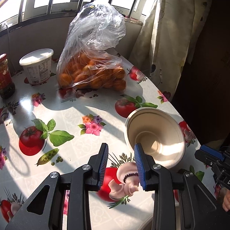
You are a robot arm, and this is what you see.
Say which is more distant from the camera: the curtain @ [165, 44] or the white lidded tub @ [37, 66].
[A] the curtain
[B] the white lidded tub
A
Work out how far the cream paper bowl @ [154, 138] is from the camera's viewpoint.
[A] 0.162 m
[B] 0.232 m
B
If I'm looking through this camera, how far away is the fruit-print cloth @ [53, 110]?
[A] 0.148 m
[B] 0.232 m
B
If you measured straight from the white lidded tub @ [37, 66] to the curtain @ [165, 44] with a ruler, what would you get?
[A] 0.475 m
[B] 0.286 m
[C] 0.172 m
A
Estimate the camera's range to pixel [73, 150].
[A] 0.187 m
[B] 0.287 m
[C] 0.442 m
A
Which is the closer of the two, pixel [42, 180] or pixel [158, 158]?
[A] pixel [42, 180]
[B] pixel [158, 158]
A
